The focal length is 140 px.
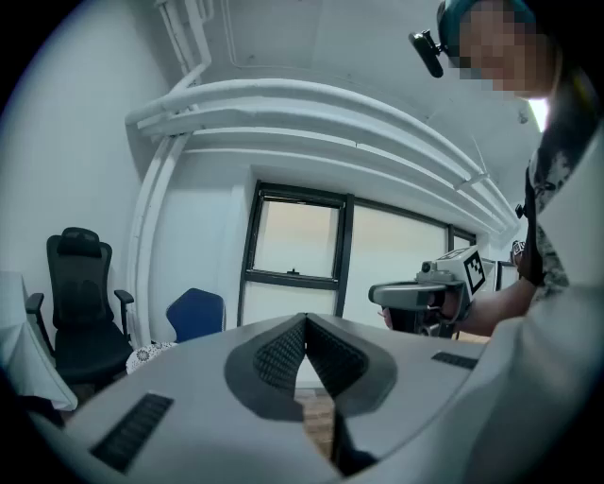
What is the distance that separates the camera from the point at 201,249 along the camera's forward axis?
96.3 centimetres

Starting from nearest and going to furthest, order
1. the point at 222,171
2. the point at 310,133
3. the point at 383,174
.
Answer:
1. the point at 310,133
2. the point at 222,171
3. the point at 383,174

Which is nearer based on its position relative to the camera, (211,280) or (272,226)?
(211,280)

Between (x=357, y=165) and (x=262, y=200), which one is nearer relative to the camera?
(x=357, y=165)

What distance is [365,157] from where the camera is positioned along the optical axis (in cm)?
108.0

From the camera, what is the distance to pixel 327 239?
4.570 ft

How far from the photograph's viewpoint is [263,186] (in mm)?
1316

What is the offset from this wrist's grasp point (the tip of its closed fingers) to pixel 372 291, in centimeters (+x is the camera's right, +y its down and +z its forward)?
(9.0, 1.7, 7.2)

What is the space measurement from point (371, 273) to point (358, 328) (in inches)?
57.27

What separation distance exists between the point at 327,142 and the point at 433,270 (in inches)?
46.07

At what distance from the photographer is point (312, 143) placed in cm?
103.2

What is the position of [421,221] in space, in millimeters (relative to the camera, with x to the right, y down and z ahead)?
(1477, -247, 1463)

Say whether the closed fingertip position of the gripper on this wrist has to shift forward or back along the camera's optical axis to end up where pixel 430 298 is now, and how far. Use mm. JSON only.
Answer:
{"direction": "forward", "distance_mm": 33}

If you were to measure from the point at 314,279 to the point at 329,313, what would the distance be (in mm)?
381

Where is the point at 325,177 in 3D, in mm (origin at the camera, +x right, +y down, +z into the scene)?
(188, -540, 1128)

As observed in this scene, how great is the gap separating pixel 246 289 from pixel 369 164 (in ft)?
5.323

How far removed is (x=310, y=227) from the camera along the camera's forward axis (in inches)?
54.68

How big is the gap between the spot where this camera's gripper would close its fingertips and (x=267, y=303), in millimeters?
1317

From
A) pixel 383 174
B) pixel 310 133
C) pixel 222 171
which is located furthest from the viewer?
pixel 383 174

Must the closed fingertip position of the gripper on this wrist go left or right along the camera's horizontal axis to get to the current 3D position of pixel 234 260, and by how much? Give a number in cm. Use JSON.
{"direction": "left", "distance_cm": 52.8}

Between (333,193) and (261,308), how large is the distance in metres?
1.325

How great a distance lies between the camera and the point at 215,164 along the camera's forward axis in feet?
3.400

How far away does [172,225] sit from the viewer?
956mm

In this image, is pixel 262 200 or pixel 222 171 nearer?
pixel 222 171

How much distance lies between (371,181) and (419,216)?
905mm

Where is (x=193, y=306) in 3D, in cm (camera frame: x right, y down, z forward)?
(-67.3, 40.4, 71.0)

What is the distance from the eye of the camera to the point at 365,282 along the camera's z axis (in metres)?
1.331
